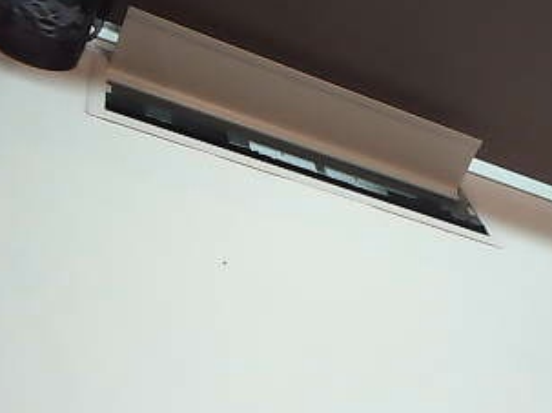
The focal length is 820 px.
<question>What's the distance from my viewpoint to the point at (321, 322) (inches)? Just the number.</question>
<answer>21.3</answer>
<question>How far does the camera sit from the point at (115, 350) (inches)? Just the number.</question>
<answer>17.3</answer>
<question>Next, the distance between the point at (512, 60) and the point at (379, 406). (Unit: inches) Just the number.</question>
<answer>17.7</answer>
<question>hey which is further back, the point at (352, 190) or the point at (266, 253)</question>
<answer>point at (352, 190)</answer>
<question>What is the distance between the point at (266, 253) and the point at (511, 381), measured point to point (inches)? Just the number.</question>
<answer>7.7</answer>
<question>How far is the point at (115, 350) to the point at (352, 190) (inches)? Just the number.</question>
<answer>13.4</answer>
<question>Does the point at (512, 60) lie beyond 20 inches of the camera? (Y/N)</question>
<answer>Y</answer>
